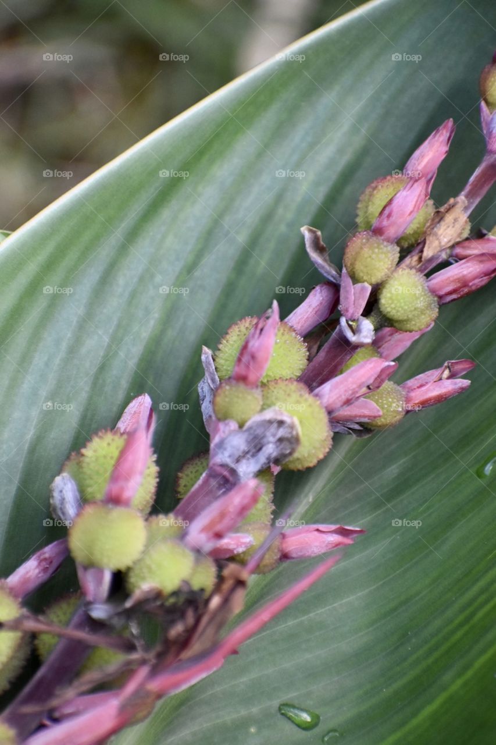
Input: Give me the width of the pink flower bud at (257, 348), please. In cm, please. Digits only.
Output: 0.5
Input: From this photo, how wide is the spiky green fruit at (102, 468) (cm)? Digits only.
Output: 1.6
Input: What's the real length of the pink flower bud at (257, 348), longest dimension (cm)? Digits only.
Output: 1.5
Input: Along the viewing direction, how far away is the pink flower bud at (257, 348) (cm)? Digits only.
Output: 17.6
